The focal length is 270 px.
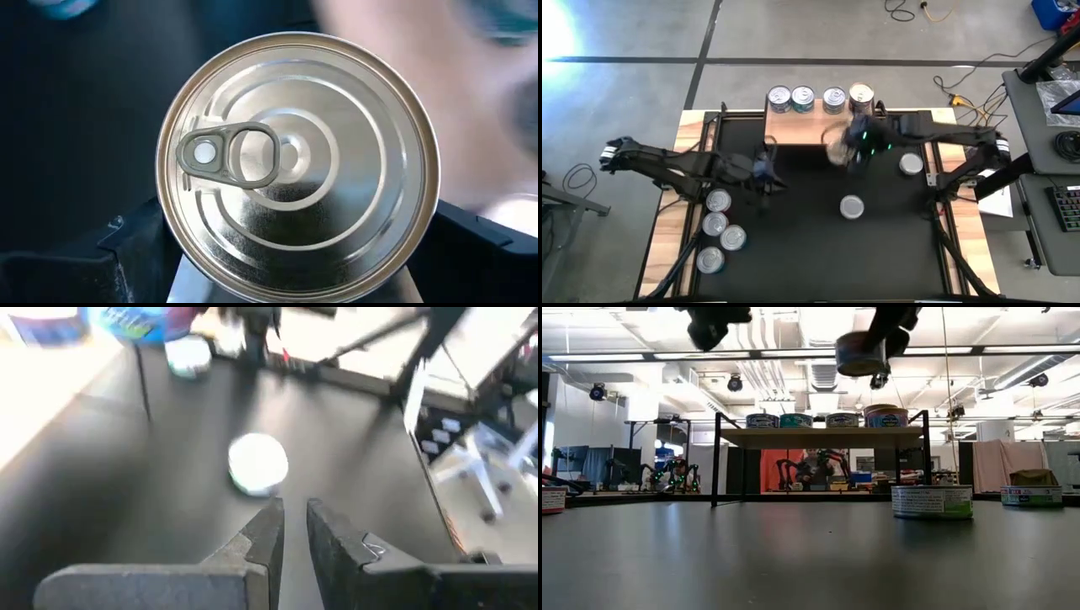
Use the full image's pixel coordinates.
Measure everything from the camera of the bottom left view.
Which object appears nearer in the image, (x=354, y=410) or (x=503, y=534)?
(x=354, y=410)

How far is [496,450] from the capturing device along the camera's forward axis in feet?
5.309

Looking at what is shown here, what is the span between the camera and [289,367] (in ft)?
2.062

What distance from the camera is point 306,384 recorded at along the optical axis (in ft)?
2.002

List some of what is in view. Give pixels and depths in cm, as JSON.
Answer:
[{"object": "lone can", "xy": [258, 462], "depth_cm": 40.5}]

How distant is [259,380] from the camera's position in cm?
57.9

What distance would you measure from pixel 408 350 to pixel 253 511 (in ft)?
1.735

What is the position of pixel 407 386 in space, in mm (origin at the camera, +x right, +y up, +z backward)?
(318, 175, -629)

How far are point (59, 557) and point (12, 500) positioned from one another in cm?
9.8

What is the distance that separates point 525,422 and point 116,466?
6.056 ft

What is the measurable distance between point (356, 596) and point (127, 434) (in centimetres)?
43.2

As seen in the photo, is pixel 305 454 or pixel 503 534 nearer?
pixel 305 454

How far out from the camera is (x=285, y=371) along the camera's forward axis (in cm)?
62.4

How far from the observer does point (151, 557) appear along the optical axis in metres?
0.310

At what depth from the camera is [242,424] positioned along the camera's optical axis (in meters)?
0.483

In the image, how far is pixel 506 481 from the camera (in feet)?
6.244

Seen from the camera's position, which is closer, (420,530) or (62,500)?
(62,500)

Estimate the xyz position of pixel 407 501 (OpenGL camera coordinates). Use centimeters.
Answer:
(23.0, -6.8, -45.5)
